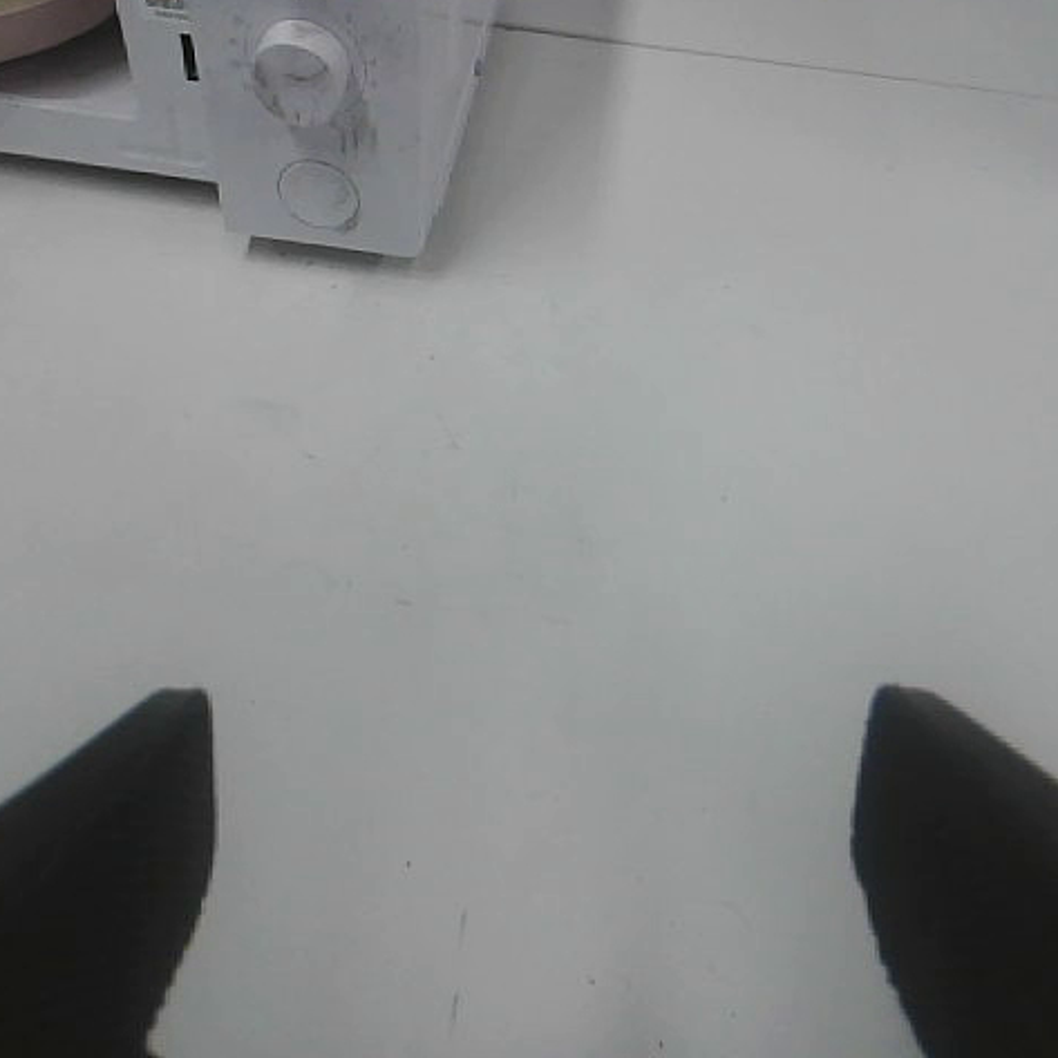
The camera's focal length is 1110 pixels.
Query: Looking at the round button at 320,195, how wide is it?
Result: About 3.5 cm
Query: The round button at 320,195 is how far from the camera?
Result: About 49.6 cm
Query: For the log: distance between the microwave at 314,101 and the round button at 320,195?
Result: About 6.0 cm
